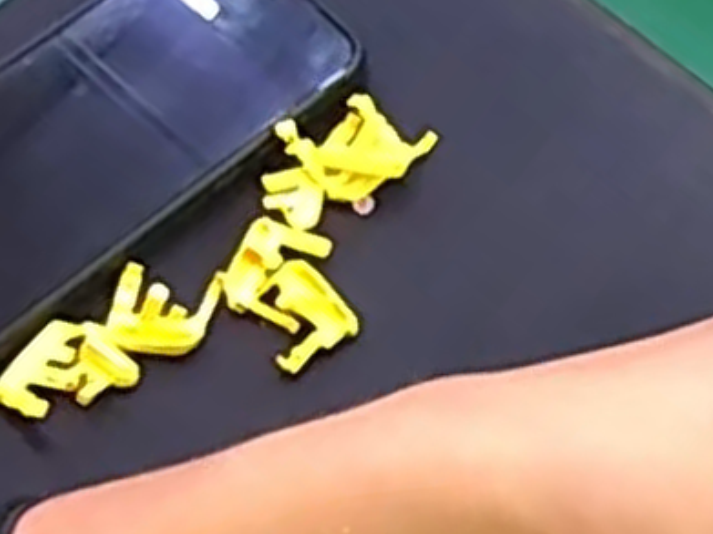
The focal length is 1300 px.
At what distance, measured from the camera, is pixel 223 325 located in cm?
38.3

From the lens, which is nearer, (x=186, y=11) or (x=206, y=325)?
(x=206, y=325)

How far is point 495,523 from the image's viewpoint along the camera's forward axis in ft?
0.947

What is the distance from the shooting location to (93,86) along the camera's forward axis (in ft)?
1.369

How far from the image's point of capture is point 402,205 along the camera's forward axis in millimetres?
394

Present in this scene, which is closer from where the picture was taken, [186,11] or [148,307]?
[148,307]

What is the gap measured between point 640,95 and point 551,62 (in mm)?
31

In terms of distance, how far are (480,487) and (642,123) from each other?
0.162 meters

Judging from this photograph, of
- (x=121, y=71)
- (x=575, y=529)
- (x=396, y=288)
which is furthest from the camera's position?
(x=121, y=71)

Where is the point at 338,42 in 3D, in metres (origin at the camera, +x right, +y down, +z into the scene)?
(-0.005, -0.071, 0.413)

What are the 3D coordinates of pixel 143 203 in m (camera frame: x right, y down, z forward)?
(-0.062, -0.019, 0.396)

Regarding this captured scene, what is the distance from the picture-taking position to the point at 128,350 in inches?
15.00

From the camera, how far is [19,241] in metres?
0.396

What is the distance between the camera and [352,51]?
412 millimetres

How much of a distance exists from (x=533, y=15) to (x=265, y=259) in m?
0.123

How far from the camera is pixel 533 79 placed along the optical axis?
1.360 feet

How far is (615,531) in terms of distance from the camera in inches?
11.11

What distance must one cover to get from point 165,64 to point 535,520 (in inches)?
8.01

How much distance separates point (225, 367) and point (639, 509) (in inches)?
5.55

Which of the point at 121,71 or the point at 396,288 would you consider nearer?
the point at 396,288

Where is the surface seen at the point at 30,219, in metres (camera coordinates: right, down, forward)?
(-0.094, -0.014, 0.399)

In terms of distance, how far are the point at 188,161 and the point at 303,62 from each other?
4.7 cm

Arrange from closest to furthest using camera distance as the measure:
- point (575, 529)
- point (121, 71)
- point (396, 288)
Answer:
point (575, 529), point (396, 288), point (121, 71)
